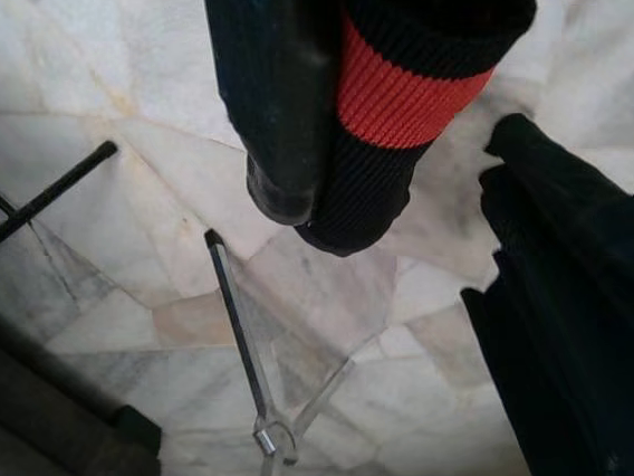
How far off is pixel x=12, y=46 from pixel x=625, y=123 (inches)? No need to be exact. Roughly 37 in.
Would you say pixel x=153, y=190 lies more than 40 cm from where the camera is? Yep.
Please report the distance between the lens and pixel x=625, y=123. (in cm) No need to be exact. Roughly 69 cm.
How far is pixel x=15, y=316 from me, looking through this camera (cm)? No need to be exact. Roughly 91 cm.
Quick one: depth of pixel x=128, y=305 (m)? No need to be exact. Roughly 0.89 m.
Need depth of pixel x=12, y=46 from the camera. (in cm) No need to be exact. Roughly 66 cm.
